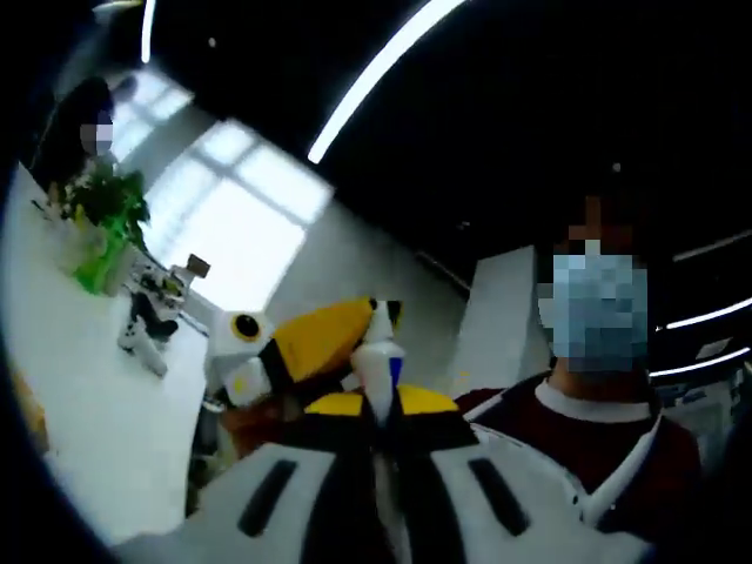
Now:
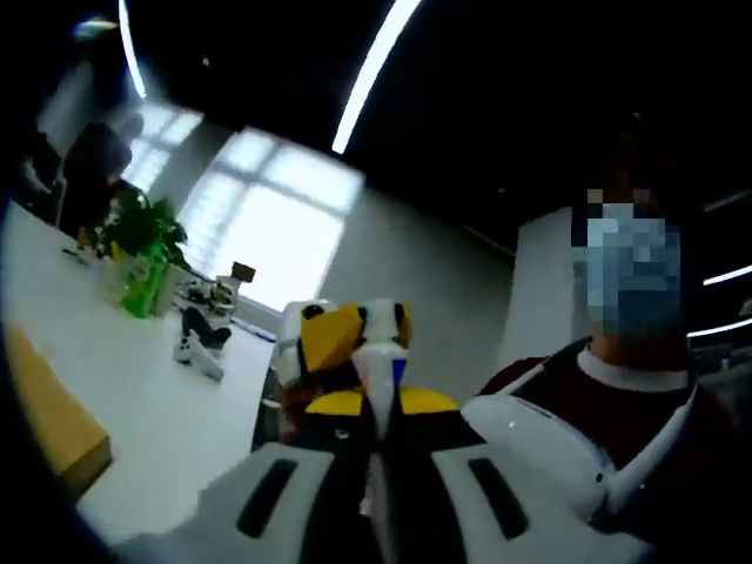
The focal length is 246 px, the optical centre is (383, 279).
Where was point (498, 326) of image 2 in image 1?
[446, 355]
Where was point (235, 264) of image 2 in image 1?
[192, 257]
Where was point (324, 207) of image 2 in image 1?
[290, 214]
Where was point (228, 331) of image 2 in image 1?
[175, 325]
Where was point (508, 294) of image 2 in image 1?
[458, 326]
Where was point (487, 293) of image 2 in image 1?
[437, 322]
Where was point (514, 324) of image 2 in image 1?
[462, 356]
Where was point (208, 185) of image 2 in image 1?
[181, 169]
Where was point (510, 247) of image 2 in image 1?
[466, 280]
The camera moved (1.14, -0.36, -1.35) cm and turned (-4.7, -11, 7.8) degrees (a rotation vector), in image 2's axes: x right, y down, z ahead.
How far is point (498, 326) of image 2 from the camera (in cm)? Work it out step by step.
In image 1: (446, 355)
Lens distortion: too large to triangulate
Estimated depth ~ 292.7 cm
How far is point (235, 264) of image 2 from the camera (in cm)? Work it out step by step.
In image 1: (192, 257)
Lens distortion: too large to triangulate
Estimated depth ~ 129.0 cm
